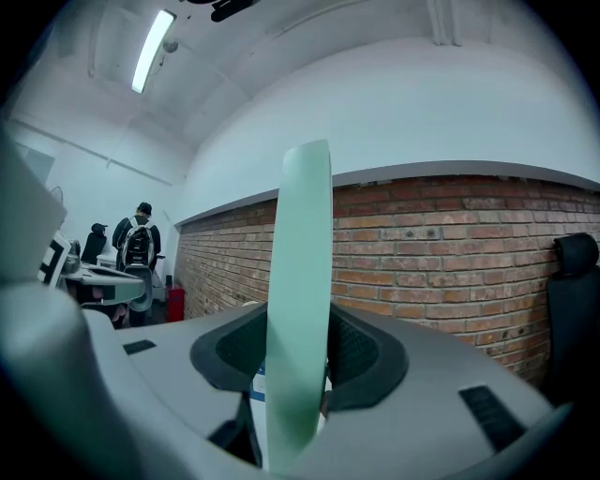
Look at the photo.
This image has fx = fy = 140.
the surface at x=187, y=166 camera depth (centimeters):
210.0
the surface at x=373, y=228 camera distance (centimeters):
54.4
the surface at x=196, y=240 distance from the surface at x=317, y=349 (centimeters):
187.9
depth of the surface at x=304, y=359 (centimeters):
6.9
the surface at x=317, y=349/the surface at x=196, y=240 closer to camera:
surface at x=317, y=349
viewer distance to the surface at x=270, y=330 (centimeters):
8.2
